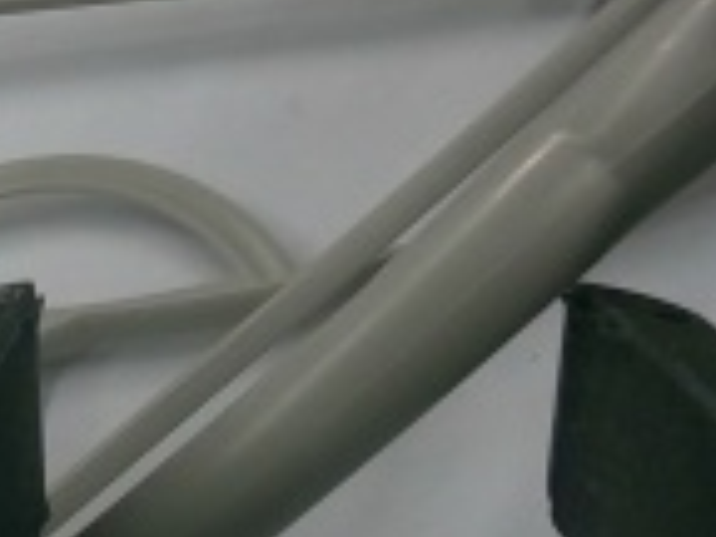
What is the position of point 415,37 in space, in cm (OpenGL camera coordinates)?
(1.2, 5.5, -26.1)

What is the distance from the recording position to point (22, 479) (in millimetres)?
96

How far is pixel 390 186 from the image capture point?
0.234 meters

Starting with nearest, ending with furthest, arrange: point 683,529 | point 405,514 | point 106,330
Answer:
1. point 683,529
2. point 405,514
3. point 106,330

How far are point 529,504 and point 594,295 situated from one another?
90 mm

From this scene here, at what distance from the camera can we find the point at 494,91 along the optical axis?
9.68 inches

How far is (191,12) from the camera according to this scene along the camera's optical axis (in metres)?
0.284

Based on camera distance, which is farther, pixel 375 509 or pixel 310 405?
pixel 375 509

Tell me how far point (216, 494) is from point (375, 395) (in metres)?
0.019

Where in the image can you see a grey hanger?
(454,290)

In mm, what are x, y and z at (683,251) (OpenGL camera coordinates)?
(60, 3, -213)

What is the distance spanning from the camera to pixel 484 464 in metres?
0.194

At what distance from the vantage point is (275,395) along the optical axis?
0.101 meters

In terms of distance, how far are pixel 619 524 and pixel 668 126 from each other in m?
0.034

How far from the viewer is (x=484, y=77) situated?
0.817 feet

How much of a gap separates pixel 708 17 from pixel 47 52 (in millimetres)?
227

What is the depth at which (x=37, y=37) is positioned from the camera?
0.290 meters

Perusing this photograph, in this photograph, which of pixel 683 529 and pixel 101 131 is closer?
pixel 683 529
